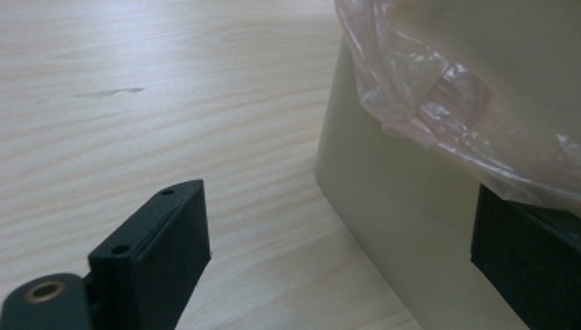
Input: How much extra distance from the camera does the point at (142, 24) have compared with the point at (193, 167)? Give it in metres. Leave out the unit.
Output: 0.063
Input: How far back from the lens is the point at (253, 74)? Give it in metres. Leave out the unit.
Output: 0.233
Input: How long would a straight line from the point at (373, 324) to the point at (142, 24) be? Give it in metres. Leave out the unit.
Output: 0.232
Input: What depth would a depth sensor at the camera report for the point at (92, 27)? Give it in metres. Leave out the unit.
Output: 0.238
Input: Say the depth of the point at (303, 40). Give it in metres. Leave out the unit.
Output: 0.262
